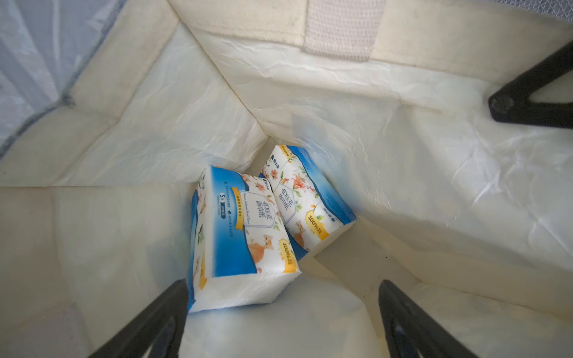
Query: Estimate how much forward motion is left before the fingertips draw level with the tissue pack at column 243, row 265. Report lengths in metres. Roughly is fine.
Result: ~0.06 m
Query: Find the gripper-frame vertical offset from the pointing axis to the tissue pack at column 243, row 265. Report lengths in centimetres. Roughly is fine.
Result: 6 cm down
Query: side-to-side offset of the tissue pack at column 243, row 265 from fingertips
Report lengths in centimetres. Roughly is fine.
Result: 4 cm left
